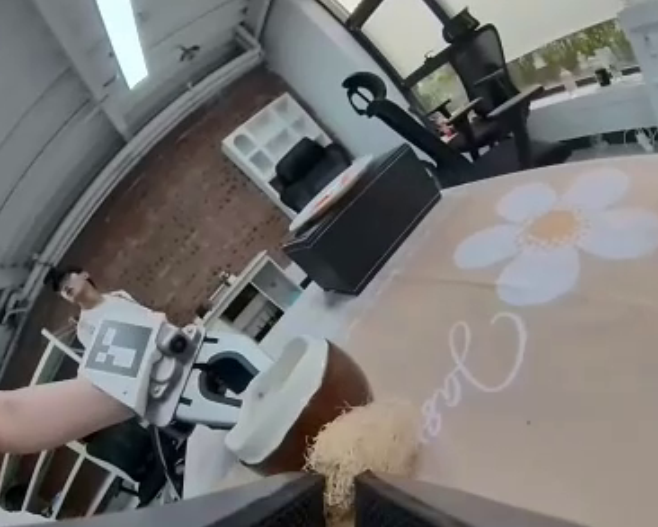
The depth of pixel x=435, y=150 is 1.11 meters.
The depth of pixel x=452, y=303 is 0.21 meters.
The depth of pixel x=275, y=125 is 3.17 meters.
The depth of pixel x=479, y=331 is 0.17 meters.
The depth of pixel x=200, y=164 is 3.02 meters.
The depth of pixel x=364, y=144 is 3.28 meters.
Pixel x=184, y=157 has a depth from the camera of 2.95 meters.
